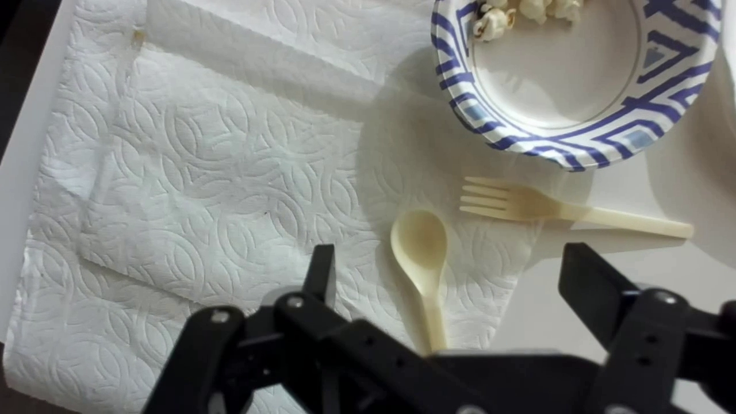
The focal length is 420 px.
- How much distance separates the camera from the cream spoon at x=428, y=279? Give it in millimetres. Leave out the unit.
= 272
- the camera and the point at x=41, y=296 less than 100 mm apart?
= no
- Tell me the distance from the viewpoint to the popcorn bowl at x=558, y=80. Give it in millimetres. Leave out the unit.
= 259
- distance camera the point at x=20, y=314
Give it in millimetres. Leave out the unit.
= 293
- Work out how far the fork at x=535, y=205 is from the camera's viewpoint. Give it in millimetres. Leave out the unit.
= 265
